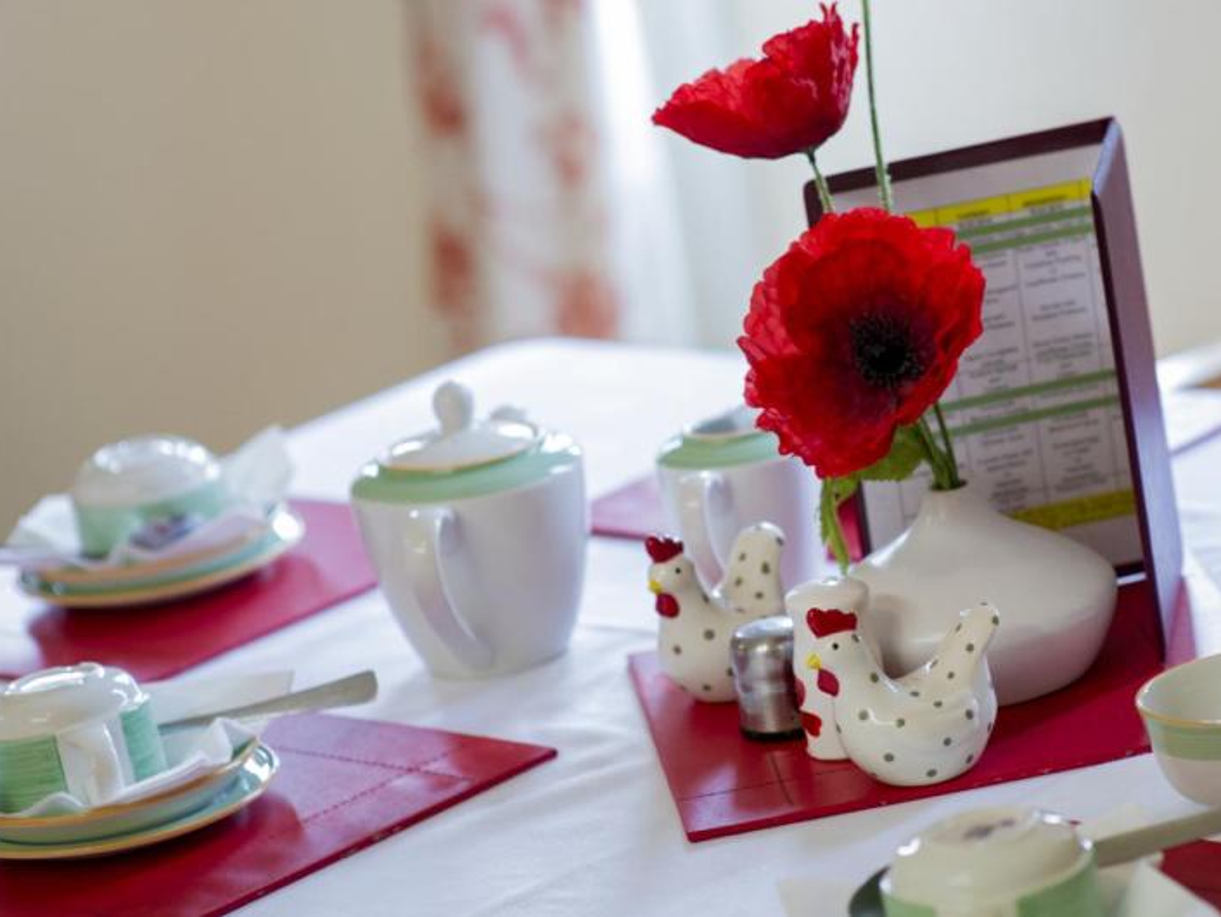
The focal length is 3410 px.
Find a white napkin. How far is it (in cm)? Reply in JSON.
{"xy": [177, 746], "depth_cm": 167.6}
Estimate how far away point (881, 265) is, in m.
1.535
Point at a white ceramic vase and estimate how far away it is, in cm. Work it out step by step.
Pixel: (997, 575)
Edge pixels: (858, 563), (1109, 623)
Span in pixels = sqrt((1109 - 858)**2 + (623 - 563)**2) = 258 px
True span ~ 12.2 cm
Depth = focal length * true span / span in pixels = 3410 * 12.2 / 258 = 161.2 cm
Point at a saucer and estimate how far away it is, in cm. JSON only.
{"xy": [130, 841], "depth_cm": 159.0}
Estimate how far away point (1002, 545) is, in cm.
162.9
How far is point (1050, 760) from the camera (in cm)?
155.1
